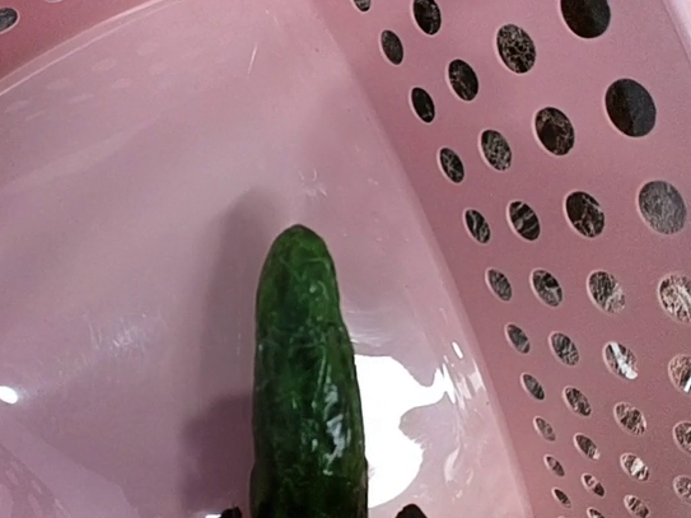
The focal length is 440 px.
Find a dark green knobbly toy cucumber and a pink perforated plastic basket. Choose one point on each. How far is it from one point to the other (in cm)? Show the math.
Dark green knobbly toy cucumber: at (309, 475), depth ≈ 7.5 cm
Pink perforated plastic basket: at (502, 154), depth ≈ 7.4 cm
Gap across the image ≈ 6.9 cm
Depth gap = 7.5 - 7.4 = 0.1 cm
Total distance = √(gap across the image² + depth gap²) = √(6.9² + 0.1²) = 6.9 cm
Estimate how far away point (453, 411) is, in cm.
11.9
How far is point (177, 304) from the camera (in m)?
0.100
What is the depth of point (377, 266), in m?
0.110
